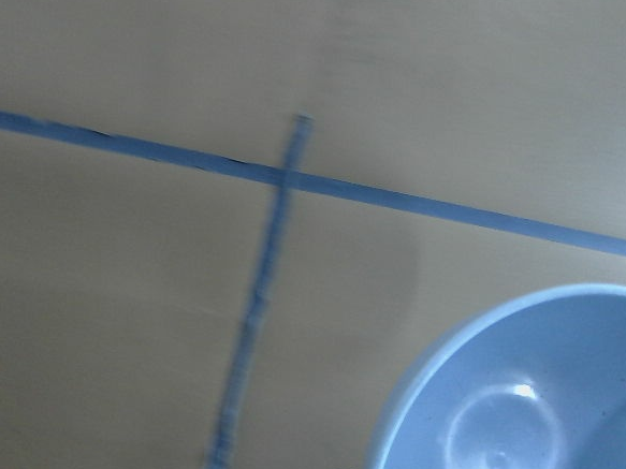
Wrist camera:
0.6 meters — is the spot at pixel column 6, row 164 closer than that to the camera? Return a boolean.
True
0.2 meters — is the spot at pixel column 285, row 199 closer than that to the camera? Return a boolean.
False
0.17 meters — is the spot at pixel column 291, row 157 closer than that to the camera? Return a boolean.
False
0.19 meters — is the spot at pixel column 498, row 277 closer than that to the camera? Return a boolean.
False
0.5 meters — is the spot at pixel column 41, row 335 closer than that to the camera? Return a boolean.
True
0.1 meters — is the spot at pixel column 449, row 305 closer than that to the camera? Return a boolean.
False
